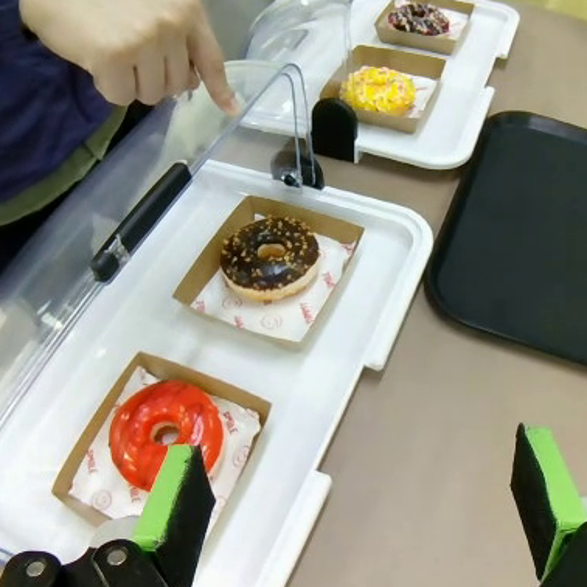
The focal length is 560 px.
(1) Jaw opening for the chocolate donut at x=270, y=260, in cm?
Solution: Around 9.2 centimeters, I'd say.
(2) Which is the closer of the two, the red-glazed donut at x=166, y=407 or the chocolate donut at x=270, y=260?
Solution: That would be the red-glazed donut.
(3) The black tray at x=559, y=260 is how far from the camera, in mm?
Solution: It's 532 millimeters away.
